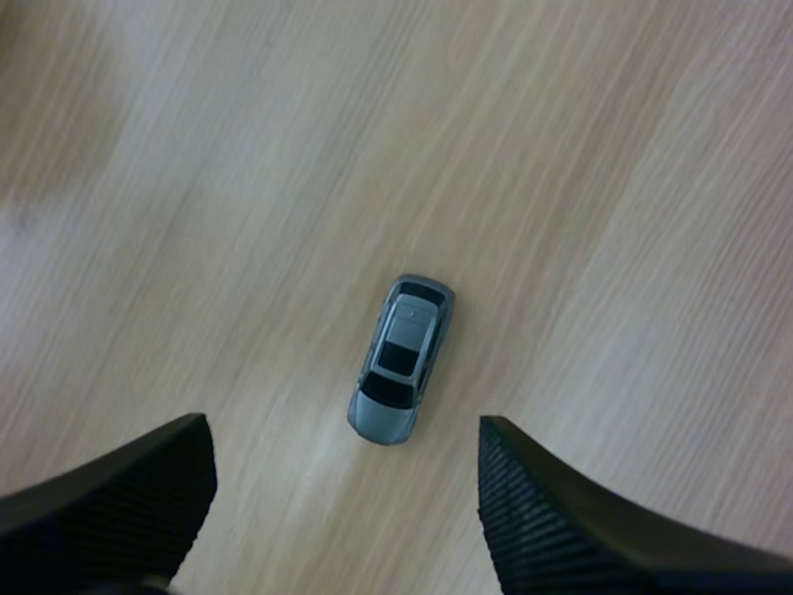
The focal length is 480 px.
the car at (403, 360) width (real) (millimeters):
25
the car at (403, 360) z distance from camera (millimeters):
181
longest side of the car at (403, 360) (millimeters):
67
